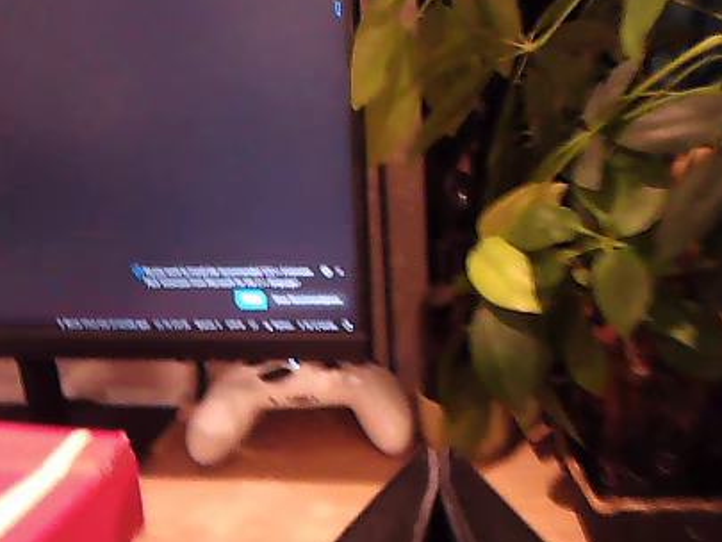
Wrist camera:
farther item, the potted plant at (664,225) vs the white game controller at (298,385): the white game controller
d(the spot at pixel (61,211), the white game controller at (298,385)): 202 millimetres
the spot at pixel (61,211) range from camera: 465 millimetres
